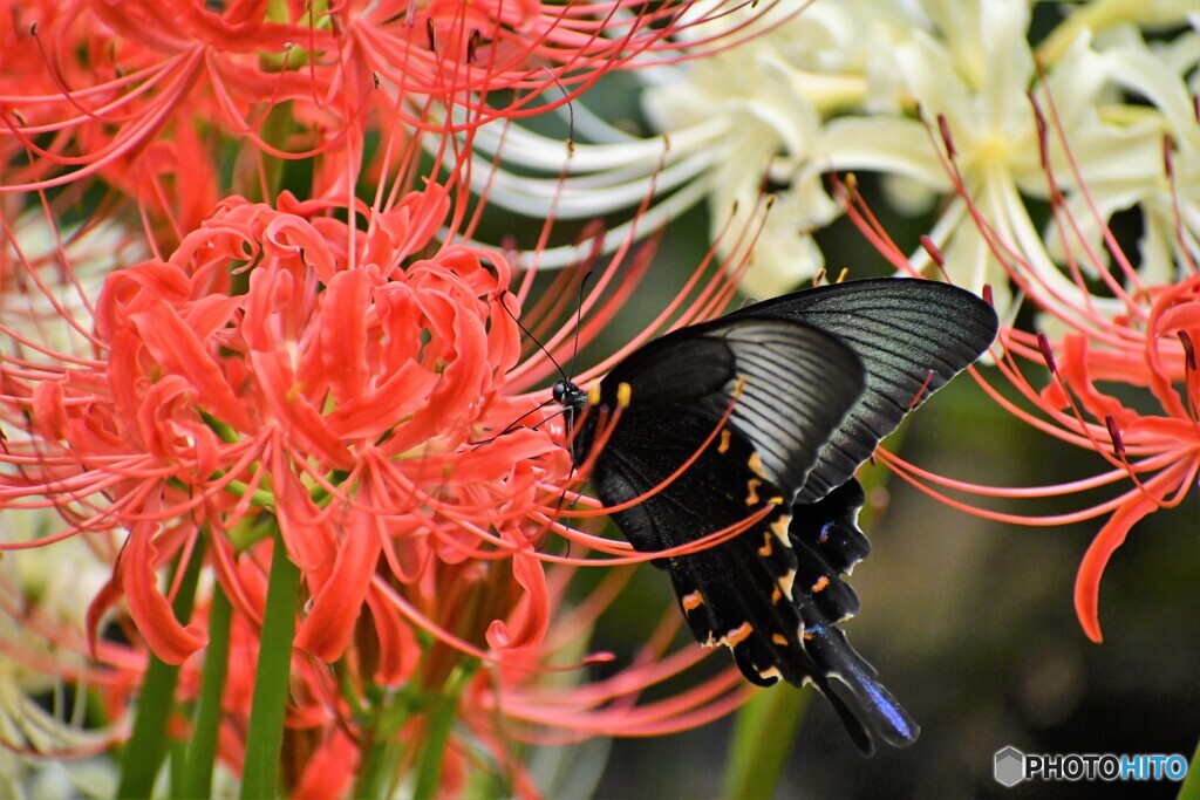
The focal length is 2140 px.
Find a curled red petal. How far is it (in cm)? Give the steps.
Position in the image: (1102, 560)
Edges: (1079, 622), (1137, 492)
Size in pixels = sqrt((1137 - 1079)**2 + (622 - 492)**2) = 142 px
Physical size ~ 1.7 cm
Distance = focal length * physical size / size in pixels = 2140 * 1.7 / 142 = 25.6 cm
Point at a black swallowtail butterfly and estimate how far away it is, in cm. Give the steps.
Position in the image: (777, 465)
Edges: (737, 663), (812, 289)
Size in pixels = sqrt((812 - 737)**2 + (663 - 289)**2) = 381 px
Physical size ~ 4.7 cm
Distance = focal length * physical size / size in pixels = 2140 * 4.7 / 381 = 26.4 cm
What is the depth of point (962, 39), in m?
0.334
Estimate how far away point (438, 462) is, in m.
0.235
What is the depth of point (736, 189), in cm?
36.3
